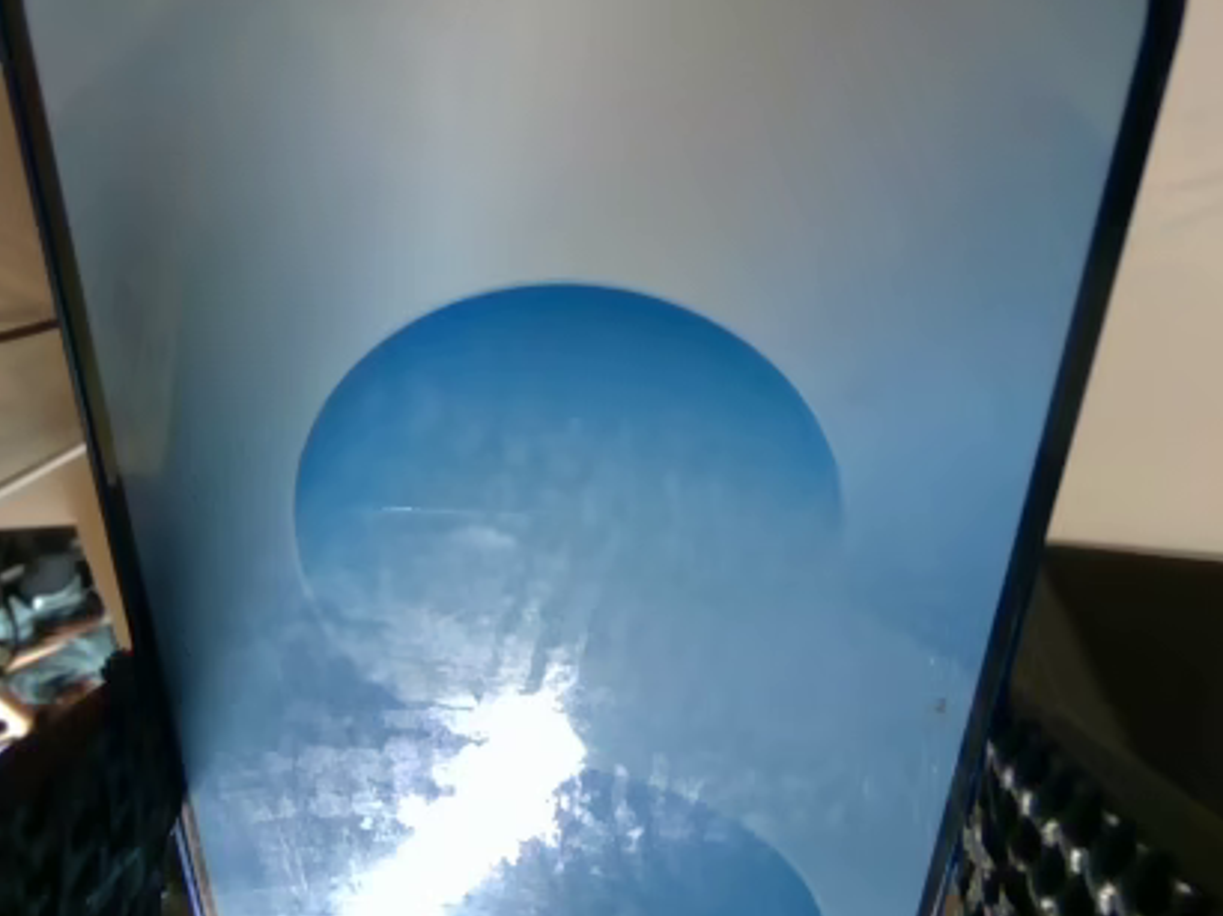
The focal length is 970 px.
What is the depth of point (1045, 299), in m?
0.070
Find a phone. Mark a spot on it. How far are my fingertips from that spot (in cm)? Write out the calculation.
Where the fingertips would meet: pixel (561, 726), depth: about 9.5 cm
Phone: pixel (586, 162), depth: about 6.8 cm
Forward = object depth - fingertip depth = 6.8 - 9.5 = -2.7 cm
Right of the fingertips: about 0.2 cm
Down from the fingertips: about -4.9 cm
Total distance = sqrt(forward^2 + right^2 + down^2) = sqrt((-2.7)^2 + 0.2^2 + (-4.9)^2) = 5.6 cm
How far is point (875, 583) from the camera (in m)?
0.081
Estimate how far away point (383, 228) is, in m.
0.070
